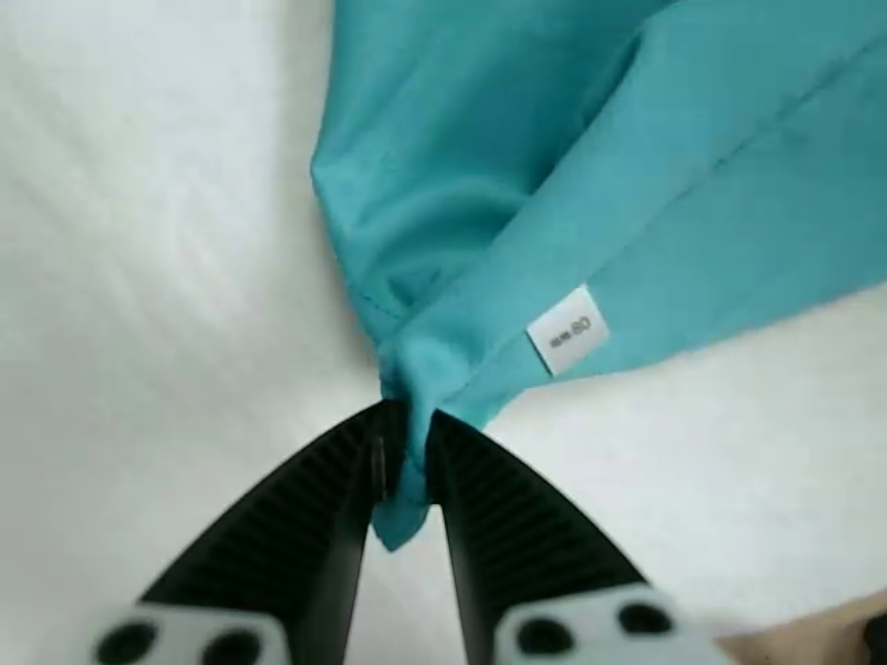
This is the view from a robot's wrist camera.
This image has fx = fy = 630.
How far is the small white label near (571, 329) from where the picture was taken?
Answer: 14.8 centimetres.
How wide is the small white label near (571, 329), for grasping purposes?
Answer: 1.7 centimetres.
